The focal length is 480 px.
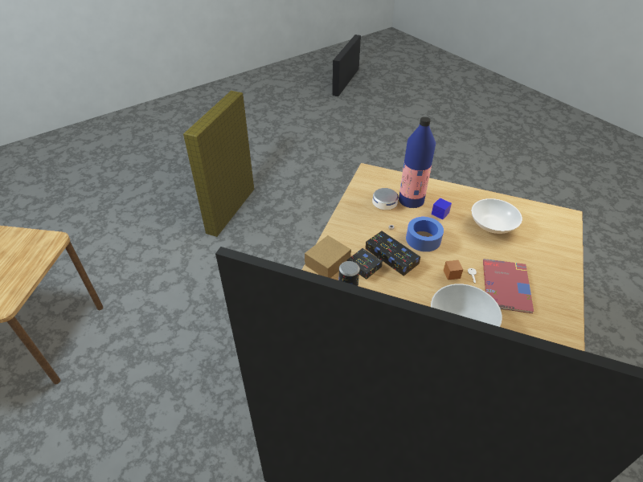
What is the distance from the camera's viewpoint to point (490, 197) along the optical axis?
1.66 meters

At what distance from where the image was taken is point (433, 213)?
158.4 cm

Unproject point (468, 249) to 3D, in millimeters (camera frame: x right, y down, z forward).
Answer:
(453, 26, 1476)

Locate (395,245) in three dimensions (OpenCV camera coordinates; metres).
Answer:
(0.222, 0.013, 1.441)

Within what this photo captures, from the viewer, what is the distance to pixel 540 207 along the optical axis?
5.318 feet

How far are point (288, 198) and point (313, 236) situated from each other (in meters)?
0.36

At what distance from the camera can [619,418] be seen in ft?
2.56

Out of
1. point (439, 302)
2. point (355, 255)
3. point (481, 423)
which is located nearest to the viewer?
point (481, 423)

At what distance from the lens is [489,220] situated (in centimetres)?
156.7

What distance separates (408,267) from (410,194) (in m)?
0.30

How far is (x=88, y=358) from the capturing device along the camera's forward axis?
203.3 cm

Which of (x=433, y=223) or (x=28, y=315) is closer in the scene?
(x=433, y=223)

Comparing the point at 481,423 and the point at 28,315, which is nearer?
the point at 481,423

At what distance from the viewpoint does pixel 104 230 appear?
2608 millimetres

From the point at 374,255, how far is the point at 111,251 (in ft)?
5.35

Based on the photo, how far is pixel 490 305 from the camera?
4.150ft

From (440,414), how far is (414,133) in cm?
84.0

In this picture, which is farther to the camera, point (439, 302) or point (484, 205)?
point (484, 205)

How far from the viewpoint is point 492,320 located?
1.25 m

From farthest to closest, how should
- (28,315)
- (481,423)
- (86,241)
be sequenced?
(86,241), (28,315), (481,423)

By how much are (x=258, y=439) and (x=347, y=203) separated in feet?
2.62

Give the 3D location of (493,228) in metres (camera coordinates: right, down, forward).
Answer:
(0.555, -0.040, 1.539)

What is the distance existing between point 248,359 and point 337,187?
6.196ft
